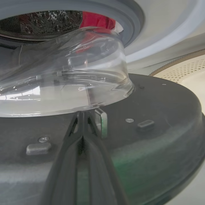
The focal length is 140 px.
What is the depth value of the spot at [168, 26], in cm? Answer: 22.2
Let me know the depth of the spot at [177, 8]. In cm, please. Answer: 17.9
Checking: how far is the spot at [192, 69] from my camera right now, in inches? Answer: 16.1
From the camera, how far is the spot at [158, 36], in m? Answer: 0.258
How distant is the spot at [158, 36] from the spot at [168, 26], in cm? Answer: 3.6
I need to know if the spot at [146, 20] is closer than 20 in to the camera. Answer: yes
